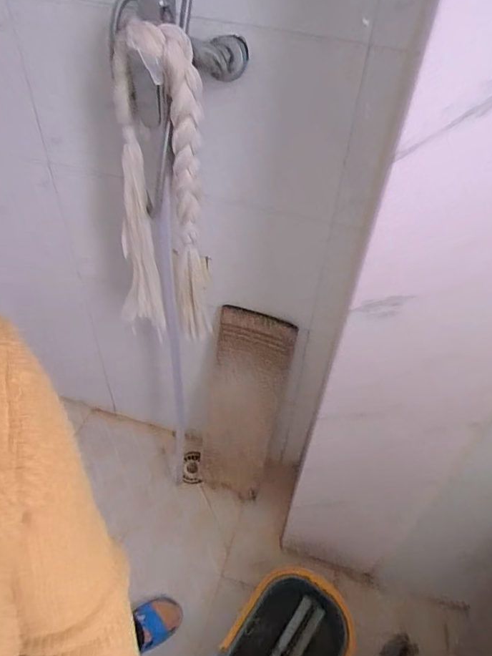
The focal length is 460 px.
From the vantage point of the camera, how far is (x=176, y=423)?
1.509 m

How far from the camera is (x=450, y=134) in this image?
44.8cm

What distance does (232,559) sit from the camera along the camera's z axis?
1276mm

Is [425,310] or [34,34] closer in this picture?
[425,310]

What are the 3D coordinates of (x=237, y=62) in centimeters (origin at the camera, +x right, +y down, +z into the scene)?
(-1.2, -39.9, 67.1)

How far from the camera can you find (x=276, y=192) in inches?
32.70

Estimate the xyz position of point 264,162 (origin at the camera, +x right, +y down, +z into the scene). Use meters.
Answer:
(0.034, -0.289, 0.788)

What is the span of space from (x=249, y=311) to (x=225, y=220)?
0.777ft

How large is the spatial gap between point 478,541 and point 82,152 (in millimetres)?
1132

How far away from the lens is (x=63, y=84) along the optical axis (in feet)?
2.658

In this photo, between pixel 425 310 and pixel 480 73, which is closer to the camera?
pixel 480 73

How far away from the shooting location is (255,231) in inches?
35.61

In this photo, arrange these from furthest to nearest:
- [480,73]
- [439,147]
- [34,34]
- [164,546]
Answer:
1. [164,546]
2. [34,34]
3. [439,147]
4. [480,73]

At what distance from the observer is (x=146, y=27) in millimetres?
550

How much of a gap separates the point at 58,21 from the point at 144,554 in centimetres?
126.1

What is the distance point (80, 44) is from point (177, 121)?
235 millimetres

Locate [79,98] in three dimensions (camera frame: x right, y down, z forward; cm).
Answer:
(-30.3, -41.9, 82.8)

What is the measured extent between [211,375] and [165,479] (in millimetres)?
438

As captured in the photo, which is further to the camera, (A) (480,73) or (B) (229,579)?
(B) (229,579)

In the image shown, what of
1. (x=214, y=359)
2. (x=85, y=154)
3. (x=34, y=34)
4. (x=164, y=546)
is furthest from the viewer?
(x=164, y=546)

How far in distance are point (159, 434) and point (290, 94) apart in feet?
3.739

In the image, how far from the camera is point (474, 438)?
76.4 cm

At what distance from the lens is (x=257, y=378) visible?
1169 millimetres
